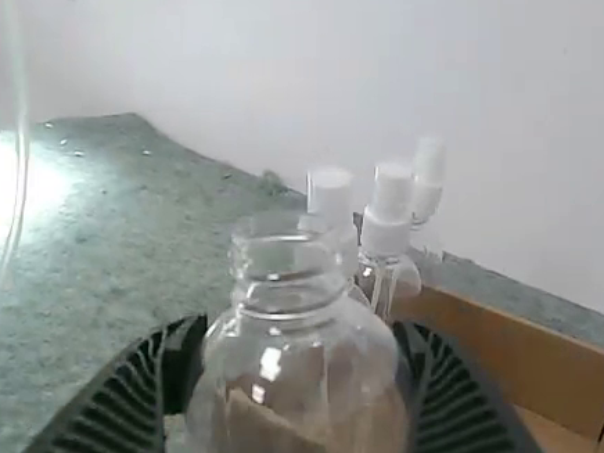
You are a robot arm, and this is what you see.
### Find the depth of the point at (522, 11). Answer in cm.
43.3 centimeters.

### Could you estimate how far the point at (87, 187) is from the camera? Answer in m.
0.563 meters.

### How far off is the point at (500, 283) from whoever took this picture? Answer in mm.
482 millimeters.

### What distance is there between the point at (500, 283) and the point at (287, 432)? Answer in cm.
40.7 centimeters.

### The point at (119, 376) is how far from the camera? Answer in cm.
10.5 centimeters.

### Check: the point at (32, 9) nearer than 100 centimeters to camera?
Yes.

